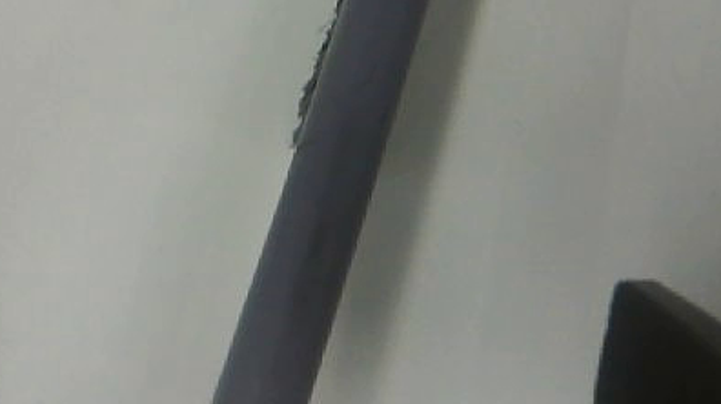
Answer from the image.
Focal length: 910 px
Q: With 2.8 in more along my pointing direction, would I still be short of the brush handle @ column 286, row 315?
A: Yes.
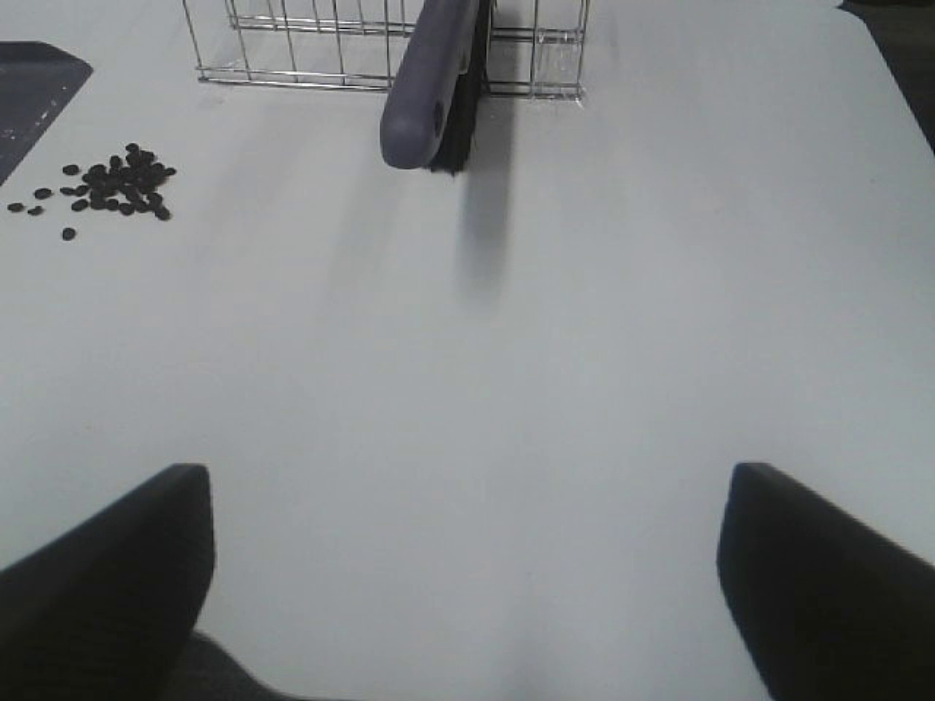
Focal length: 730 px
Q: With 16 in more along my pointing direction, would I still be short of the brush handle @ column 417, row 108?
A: No.
